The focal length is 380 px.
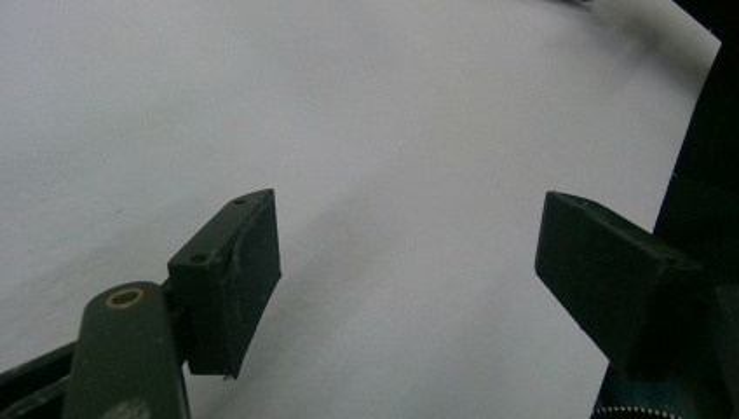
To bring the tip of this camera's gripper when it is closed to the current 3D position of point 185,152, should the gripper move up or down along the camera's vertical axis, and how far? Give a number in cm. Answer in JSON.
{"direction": "up", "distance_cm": 2.5}

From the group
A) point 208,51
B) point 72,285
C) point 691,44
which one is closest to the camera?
point 72,285

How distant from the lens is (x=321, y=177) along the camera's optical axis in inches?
6.60

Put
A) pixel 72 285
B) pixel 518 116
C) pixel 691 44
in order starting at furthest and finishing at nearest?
pixel 691 44 → pixel 518 116 → pixel 72 285

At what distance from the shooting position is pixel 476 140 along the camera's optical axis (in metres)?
0.215

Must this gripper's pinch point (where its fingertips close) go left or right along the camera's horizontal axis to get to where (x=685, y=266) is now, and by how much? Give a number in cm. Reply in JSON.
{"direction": "right", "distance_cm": 4.6}

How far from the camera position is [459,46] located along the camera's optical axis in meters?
0.252

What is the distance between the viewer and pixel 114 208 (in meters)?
0.132

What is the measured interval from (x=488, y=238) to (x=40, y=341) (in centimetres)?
17.3

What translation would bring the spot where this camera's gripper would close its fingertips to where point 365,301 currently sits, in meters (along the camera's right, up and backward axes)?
(-0.012, -0.034, -0.037)

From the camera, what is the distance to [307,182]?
16.4 centimetres

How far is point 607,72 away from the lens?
0.307 meters

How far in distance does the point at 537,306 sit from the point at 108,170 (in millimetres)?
188

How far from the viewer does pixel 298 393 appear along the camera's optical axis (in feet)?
0.412

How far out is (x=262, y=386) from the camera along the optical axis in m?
0.123

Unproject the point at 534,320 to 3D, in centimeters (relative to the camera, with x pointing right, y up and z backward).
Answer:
(7.5, -5.0, -17.2)

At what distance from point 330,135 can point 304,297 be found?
7.9 cm

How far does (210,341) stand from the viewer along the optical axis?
0.067 metres

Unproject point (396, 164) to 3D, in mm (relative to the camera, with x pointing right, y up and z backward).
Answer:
(13, 22, -186)

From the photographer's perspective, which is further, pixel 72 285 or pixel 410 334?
pixel 410 334

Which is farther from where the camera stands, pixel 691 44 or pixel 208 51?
pixel 691 44

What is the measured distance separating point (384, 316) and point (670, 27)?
0.462m

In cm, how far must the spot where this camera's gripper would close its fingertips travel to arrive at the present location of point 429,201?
7.4

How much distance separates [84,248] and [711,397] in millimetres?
163

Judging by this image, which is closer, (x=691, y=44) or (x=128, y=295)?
(x=128, y=295)

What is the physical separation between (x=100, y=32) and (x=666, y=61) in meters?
0.446

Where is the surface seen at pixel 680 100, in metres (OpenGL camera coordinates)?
(0.272, 0.096, -0.328)
